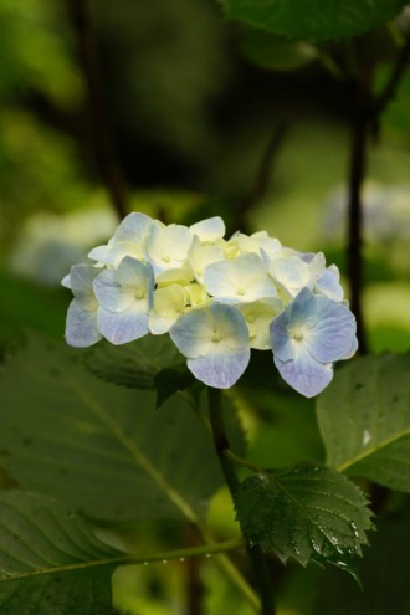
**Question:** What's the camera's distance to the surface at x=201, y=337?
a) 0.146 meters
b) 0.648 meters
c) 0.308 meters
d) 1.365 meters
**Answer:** b

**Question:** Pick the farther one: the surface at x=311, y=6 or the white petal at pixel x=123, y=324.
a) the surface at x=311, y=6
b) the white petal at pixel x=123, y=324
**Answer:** a

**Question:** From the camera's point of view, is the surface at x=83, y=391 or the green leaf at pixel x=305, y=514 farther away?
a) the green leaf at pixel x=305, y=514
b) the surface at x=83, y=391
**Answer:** b

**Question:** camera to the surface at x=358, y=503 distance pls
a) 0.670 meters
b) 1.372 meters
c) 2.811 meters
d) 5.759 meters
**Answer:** a

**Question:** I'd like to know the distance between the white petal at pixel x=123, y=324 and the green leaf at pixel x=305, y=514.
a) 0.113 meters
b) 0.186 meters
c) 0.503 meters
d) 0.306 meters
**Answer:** a

